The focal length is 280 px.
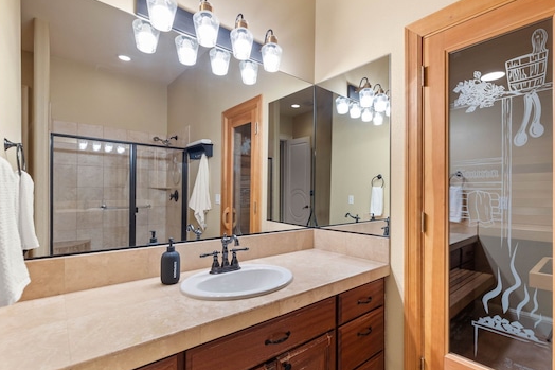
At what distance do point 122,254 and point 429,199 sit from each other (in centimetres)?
157

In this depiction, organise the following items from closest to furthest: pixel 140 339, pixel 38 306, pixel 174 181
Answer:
pixel 140 339 → pixel 38 306 → pixel 174 181

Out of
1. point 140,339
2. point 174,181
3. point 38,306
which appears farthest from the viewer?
point 174,181

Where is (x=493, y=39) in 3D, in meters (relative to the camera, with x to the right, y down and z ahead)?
(1.03, -0.69, 1.30)

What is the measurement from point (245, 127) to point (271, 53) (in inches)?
19.8

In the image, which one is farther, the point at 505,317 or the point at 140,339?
the point at 505,317

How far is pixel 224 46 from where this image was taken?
1.75 metres

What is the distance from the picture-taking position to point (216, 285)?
1416 mm

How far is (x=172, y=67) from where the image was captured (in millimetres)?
1569

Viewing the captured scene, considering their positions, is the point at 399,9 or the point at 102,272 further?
the point at 399,9

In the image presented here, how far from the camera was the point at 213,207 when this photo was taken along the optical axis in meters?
1.71

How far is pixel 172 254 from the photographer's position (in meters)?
1.33

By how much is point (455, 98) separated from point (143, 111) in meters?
1.59

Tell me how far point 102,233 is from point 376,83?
1.72 metres

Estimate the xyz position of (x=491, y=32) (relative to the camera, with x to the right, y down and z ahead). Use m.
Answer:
(1.01, -0.72, 1.28)

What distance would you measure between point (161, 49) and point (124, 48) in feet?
0.58

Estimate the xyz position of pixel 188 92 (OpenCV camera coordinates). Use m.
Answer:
(-0.49, -0.51, 1.62)

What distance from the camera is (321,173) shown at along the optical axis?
2.21 metres

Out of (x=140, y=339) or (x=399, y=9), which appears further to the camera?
(x=399, y=9)

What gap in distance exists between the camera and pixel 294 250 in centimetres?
200

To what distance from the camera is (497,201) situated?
4.20 ft

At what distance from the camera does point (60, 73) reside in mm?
1275

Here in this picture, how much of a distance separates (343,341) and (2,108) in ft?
5.53
